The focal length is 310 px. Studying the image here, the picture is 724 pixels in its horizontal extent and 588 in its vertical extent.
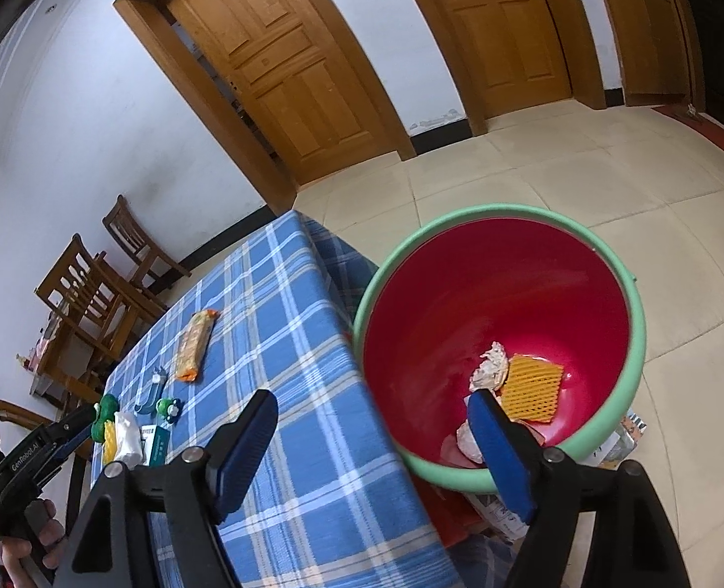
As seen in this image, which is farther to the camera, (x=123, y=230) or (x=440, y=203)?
(x=123, y=230)

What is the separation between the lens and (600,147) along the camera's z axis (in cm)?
101.9

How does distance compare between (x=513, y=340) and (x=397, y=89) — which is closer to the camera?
(x=513, y=340)

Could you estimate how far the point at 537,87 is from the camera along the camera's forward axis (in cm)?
141.4

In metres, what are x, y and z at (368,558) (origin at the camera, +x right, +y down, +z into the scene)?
(0.002, 0.141, 0.118)

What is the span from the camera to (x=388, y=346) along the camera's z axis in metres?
0.314

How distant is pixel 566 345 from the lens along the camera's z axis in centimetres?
33.9

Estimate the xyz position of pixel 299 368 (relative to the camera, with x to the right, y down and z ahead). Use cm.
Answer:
(-5.0, 5.8, 23.5)

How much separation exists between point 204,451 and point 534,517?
8.8 cm

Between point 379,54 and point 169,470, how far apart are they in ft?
5.659

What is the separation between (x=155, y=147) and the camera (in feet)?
4.958

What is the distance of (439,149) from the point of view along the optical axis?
1.595 meters

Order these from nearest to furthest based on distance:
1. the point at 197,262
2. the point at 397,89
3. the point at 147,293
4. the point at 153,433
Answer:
the point at 153,433, the point at 397,89, the point at 147,293, the point at 197,262

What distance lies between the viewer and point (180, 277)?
2364mm

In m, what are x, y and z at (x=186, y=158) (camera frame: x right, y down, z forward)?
(-1.136, -0.897, 1.608)

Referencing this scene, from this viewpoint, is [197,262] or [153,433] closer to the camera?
[153,433]

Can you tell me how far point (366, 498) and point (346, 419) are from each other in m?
0.054

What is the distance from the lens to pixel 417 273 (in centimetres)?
31.5

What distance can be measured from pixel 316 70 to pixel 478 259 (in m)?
1.794

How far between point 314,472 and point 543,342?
34.9 cm

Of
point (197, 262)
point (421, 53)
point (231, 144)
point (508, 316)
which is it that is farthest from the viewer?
point (197, 262)

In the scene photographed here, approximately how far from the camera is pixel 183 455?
0.218 ft

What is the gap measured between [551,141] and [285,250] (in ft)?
5.023
